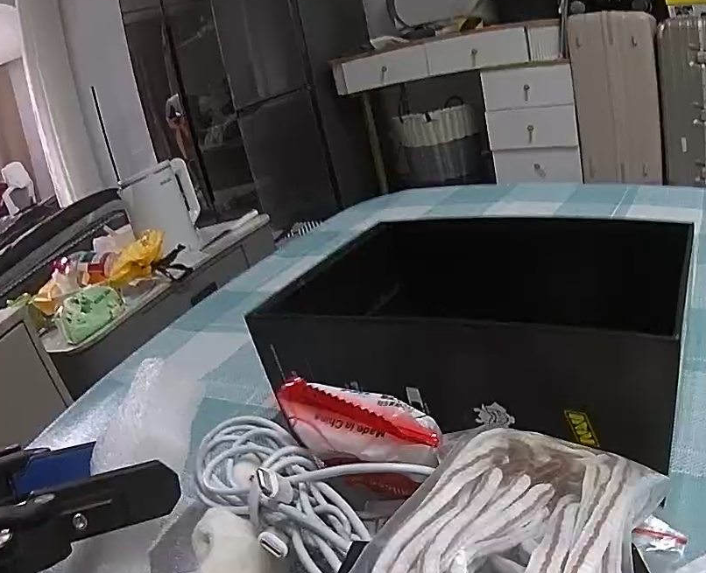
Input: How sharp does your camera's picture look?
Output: Somewhat soft and grainy
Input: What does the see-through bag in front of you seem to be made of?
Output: Clear plastic
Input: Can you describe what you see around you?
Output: I'm looking across a table with a teal-and-white checked cloth, where an open black box stands behind a coiled white cable, a red-and-white package and a clear bag of whitish, cord-like or fabric items. Behind the table are a dark fridge, a white desk with drawers and some suitcases. On the left, a counter holds a white jug-like appliance and some colourful packages.
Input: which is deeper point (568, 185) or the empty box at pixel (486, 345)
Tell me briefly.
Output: Point (568, 185) is further.
